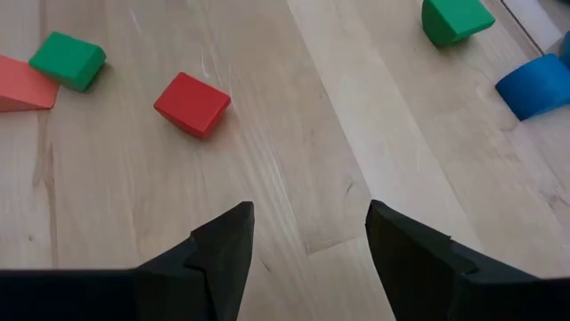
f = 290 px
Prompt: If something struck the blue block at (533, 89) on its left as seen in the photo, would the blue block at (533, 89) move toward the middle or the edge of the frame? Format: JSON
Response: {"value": "the edge"}

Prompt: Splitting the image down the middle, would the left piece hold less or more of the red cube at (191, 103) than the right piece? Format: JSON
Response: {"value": "more"}

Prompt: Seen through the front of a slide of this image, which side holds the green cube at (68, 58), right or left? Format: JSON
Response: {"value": "left"}

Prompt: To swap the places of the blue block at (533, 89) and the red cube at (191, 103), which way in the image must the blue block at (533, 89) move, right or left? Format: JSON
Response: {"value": "left"}

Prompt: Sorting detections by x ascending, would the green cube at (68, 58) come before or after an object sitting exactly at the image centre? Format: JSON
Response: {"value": "before"}

